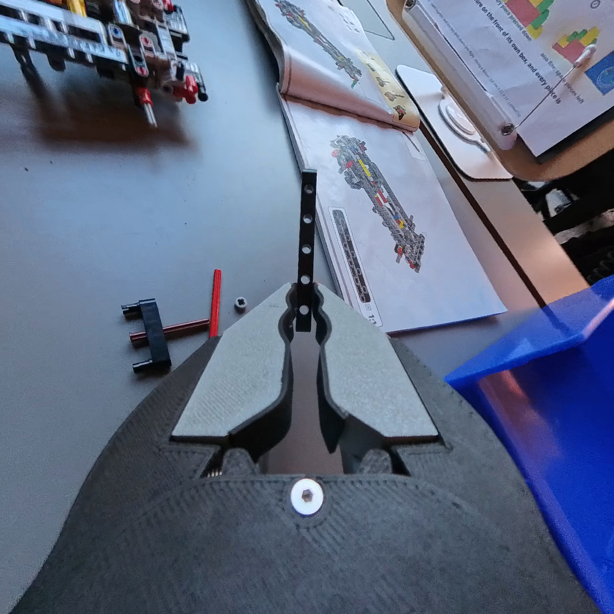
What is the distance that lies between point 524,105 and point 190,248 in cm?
38.1

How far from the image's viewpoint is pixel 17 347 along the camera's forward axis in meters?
0.120

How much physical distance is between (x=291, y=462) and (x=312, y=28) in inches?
18.64

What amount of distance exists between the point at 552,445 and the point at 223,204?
35.1 centimetres

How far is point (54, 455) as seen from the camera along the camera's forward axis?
112mm

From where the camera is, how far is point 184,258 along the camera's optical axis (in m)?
0.170

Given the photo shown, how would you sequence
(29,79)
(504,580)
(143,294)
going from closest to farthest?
(504,580) < (143,294) < (29,79)

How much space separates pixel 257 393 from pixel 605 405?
434 millimetres

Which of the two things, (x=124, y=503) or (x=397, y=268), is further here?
(x=397, y=268)

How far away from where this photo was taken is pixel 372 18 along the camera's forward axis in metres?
0.475

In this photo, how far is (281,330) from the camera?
0.324 feet

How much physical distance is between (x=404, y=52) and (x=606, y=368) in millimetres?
569

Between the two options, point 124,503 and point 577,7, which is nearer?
point 124,503

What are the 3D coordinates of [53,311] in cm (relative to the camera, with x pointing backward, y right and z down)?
(-13.1, -12.4, 0.2)

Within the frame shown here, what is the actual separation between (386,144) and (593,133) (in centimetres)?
20.5

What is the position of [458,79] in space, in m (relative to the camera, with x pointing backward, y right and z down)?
(-0.313, 0.173, -0.259)

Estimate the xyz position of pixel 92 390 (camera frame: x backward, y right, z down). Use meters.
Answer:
(-0.125, -0.101, 0.039)

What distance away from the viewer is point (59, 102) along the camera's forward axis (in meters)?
0.176

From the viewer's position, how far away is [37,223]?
0.143 meters

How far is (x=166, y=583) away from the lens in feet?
0.128

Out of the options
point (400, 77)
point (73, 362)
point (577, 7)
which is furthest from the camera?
point (400, 77)

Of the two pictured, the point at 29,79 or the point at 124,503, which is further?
the point at 29,79

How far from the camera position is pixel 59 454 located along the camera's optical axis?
0.112 metres
